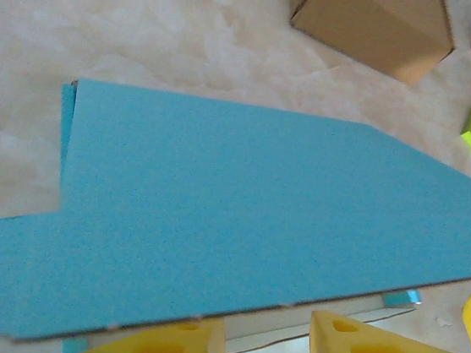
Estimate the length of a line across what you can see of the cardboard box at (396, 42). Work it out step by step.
Physical span ≈ 12.5 cm
Edge pixels: (323, 42), (453, 42)
Span in pixels = 453 - 323 = 130 px
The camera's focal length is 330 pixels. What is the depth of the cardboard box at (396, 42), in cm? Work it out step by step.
Depth = focal length * physical span / span in pixels = 330 * 12.5 / 130 = 31.7 cm
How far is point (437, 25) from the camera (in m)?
0.307
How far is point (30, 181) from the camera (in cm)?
16.0
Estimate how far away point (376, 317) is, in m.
0.229
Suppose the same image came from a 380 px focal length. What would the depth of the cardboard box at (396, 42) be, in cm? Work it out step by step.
Depth = focal length * physical span / span in pixels = 380 * 12.5 / 130 = 36.5 cm
